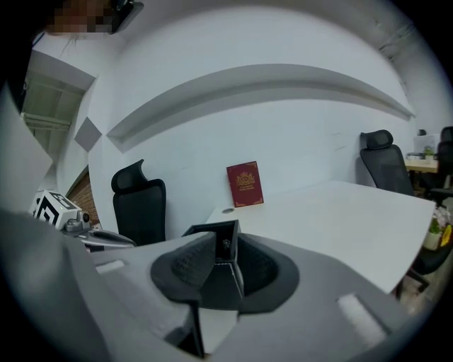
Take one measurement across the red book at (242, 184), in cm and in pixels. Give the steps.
Real size: about 15.5 cm
Endpoints: (230, 187), (260, 181)
Size in pixels = sqrt((260 - 230)^2 + (187 - 181)^2) = 31 px
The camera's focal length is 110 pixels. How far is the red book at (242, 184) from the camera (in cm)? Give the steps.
Distance = focal length * real size / size in pixels = 110 * 15.5 / 31 = 55.0 cm
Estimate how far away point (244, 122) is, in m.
0.574
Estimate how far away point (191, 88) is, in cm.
49.2
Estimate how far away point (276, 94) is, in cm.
53.6
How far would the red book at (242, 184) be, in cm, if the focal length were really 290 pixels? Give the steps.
Distance = focal length * real size / size in pixels = 290 * 15.5 / 31 = 145.0 cm
